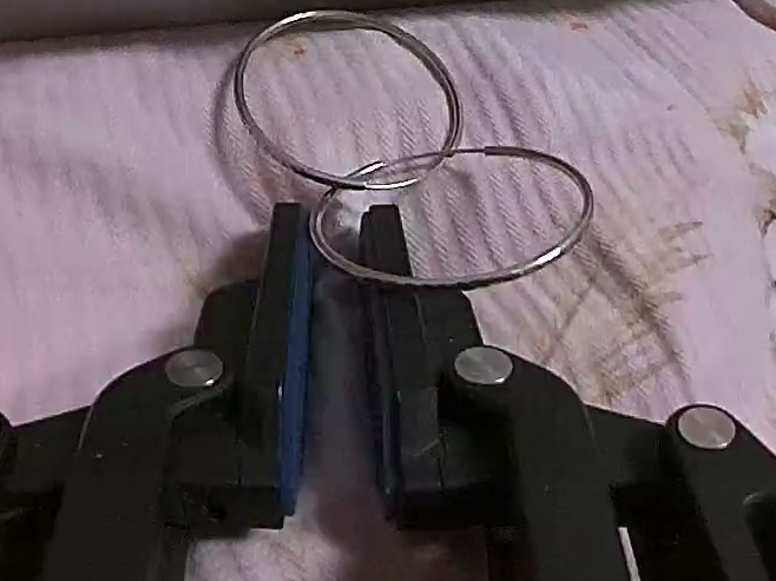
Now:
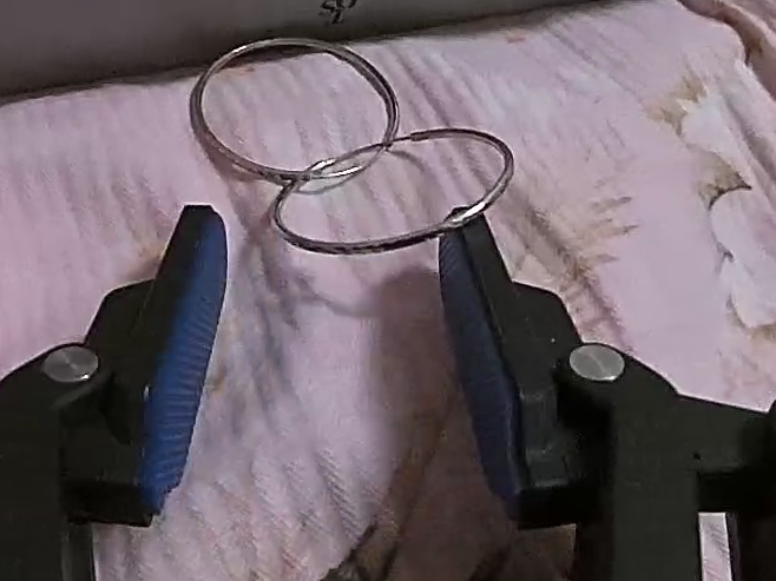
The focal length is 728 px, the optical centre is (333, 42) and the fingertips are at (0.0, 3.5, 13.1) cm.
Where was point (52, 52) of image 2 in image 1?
out of view
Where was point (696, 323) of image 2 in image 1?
[746, 358]
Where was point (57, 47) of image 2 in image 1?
out of view
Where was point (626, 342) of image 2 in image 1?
[689, 384]
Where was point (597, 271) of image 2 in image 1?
[665, 310]
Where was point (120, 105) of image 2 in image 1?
[150, 71]
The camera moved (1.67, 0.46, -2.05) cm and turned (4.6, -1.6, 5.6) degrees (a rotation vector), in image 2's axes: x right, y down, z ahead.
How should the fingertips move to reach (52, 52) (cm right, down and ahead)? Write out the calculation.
In image 1: out of view, so can't triangulate
Depth by eye ≈ 14.9 cm
Right of the camera ≈ -6.1 cm
Down from the camera ≈ 0.2 cm
Offset = (right, down, depth) - fingertips = (-6.1, 0.2, 14.9) - (0.0, 3.5, 13.1) = (-6.1, -3.3, 1.8) cm
If I closed now, would that point be between the fingertips? no
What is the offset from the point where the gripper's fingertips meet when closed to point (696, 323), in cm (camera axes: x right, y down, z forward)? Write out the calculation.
In image 1: (746, 358)
Lens distortion: too large to triangulate
Depth by eye ≈ 12.5 cm
Right of the camera ≈ 7.3 cm
Down from the camera ≈ 5.6 cm
Offset = (right, down, depth) - fingertips = (7.3, 5.6, 12.5) - (0.0, 3.5, 13.1) = (7.3, 2.1, -0.6) cm
If I closed now, would that point be between the fingertips? no
